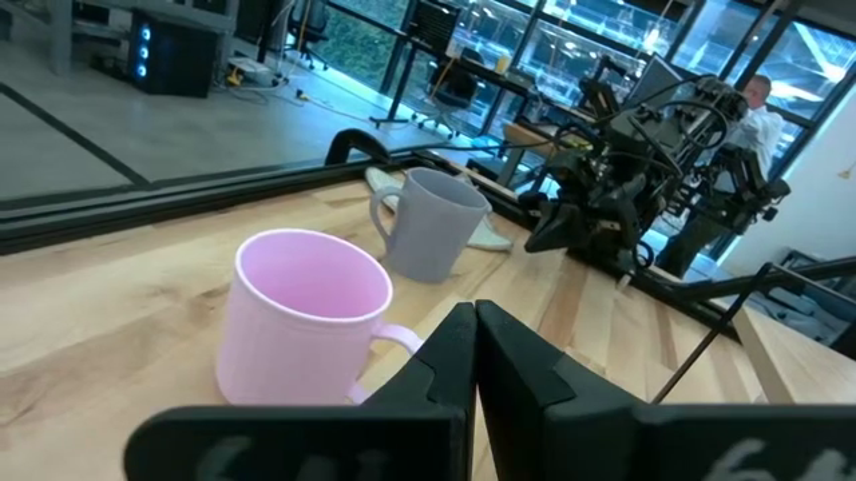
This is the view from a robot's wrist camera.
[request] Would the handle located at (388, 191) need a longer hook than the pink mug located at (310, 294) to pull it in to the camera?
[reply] yes
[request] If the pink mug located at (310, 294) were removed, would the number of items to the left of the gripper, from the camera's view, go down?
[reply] yes
